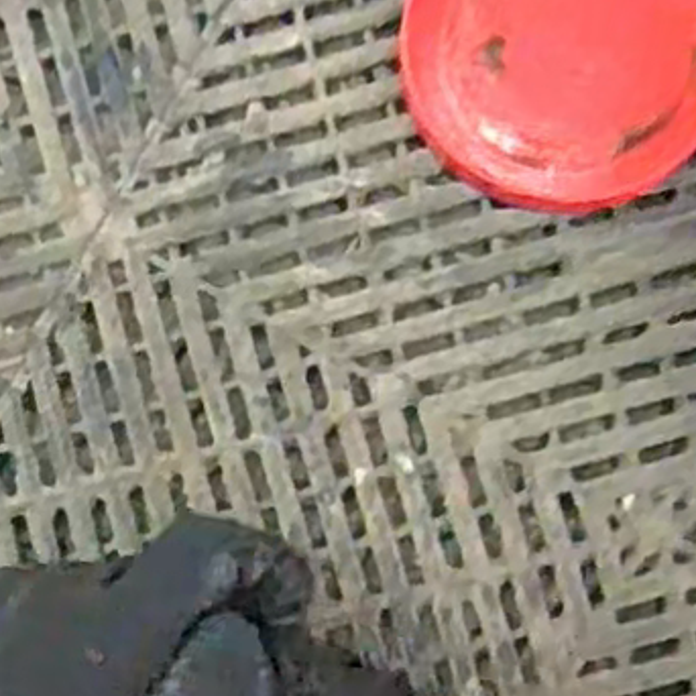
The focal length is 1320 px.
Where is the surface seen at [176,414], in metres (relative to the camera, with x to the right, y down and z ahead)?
(-0.055, 0.021, 0.420)

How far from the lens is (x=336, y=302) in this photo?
0.426 m

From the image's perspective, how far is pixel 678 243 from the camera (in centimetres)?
43.0

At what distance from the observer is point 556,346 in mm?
426

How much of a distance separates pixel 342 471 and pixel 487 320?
6.6 centimetres

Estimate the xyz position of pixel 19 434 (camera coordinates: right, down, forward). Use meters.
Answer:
(-0.106, 0.028, 0.418)

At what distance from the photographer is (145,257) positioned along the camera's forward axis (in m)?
0.428

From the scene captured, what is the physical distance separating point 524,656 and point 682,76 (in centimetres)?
18.6

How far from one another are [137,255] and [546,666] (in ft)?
0.603

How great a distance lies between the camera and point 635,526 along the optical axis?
415mm

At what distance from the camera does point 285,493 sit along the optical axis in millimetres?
415

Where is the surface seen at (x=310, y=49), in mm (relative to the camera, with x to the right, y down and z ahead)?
(-13, -96, 438)

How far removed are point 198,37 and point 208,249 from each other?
2.73 inches

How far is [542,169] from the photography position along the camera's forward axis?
42.8cm

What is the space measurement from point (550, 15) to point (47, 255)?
17.6 centimetres

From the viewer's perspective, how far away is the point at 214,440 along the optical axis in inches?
16.47

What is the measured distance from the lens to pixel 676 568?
413 millimetres
